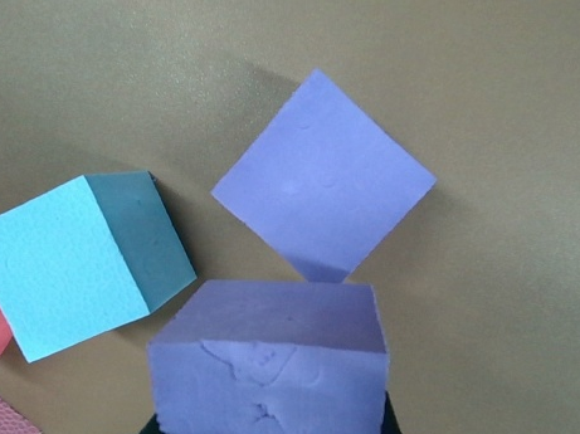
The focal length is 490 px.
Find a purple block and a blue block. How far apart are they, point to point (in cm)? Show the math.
Purple block: at (322, 184), depth ≈ 17.9 cm
Blue block: at (79, 262), depth ≈ 19.1 cm
Gap across the image ≈ 9.9 cm
Depth gap = 19.1 - 17.9 = 1.2 cm
Distance = √(gap across the image² + depth gap²) = √(9.9² + 1.2²) = 10.0 cm
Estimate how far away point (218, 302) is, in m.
0.145
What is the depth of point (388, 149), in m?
0.175
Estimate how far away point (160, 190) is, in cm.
24.5
